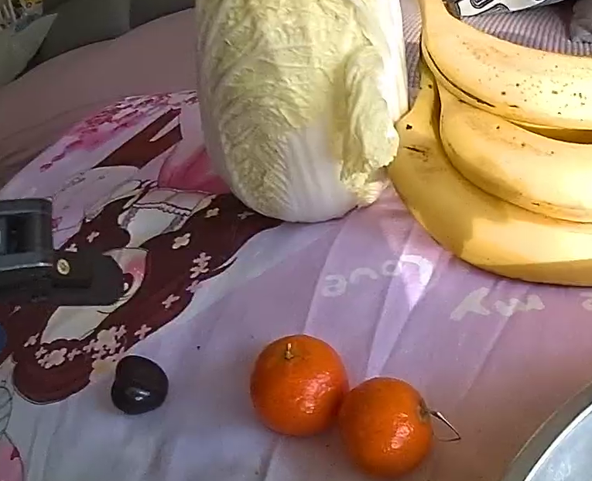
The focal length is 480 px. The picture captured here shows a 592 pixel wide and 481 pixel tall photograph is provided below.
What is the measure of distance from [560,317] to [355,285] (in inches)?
3.97

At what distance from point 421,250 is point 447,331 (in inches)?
2.08

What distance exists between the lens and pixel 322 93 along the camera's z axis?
8.13 inches

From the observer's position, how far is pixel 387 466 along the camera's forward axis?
0.491 ft

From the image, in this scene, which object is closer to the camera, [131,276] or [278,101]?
[278,101]

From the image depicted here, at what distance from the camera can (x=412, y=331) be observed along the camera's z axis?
20.8cm

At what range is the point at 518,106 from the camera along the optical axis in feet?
0.643

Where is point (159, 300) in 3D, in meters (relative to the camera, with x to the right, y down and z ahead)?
(-0.083, 0.032, 0.278)

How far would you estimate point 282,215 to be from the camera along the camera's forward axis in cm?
28.2

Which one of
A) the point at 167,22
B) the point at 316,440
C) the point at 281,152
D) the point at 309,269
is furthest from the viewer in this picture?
the point at 167,22

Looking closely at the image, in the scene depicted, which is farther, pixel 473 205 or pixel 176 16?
pixel 176 16

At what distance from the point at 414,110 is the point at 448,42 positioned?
0.154ft

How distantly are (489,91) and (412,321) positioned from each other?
114 millimetres

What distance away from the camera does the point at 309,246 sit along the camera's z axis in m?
0.271

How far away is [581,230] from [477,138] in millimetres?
67

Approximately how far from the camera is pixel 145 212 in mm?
350

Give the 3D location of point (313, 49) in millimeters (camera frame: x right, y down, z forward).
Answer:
(3, -81, 192)

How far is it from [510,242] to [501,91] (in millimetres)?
73

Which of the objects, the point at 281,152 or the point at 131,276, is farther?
the point at 131,276

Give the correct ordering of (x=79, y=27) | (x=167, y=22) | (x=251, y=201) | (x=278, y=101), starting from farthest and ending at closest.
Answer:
(x=79, y=27), (x=167, y=22), (x=251, y=201), (x=278, y=101)

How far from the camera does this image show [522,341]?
0.188 metres

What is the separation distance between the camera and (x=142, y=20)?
1.341 meters

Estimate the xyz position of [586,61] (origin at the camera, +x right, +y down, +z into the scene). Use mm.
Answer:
(123, -91, 180)
